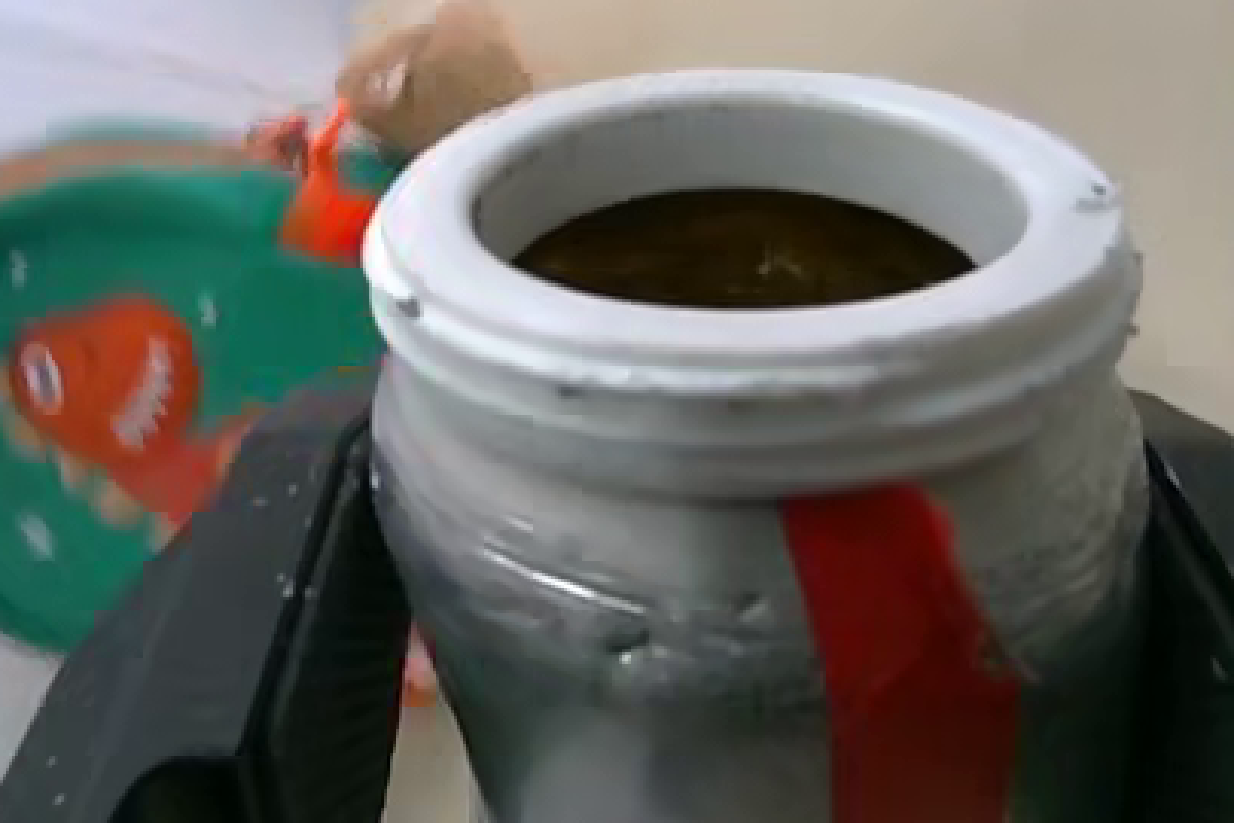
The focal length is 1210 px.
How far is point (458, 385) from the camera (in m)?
0.062
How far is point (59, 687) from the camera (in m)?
0.063
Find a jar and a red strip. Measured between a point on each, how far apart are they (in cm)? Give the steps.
Jar: pixel (775, 592), depth ≈ 5.8 cm
Red strip: pixel (918, 690), depth ≈ 6.0 cm
Gap across the image ≈ 0.9 cm
Depth gap = 6.0 - 5.8 = 0.2 cm
Straight-line distance = sqrt(gap across the image^2 + depth gap^2) = sqrt(0.9^2 + 0.2^2) = 0.9 cm
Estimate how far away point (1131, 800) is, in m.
0.074
